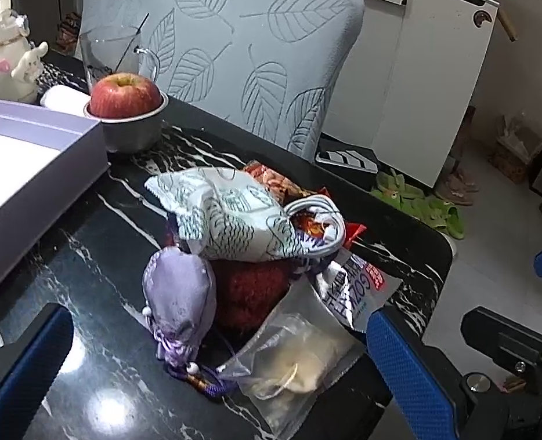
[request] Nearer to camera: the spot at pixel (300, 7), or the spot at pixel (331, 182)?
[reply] The spot at pixel (331, 182).
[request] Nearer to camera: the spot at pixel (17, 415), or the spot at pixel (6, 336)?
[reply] The spot at pixel (17, 415).
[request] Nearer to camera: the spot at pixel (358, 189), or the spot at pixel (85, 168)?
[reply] The spot at pixel (85, 168).
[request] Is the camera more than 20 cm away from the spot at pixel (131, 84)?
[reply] Yes.
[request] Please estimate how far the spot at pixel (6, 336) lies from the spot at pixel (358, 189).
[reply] ~37.0 cm.
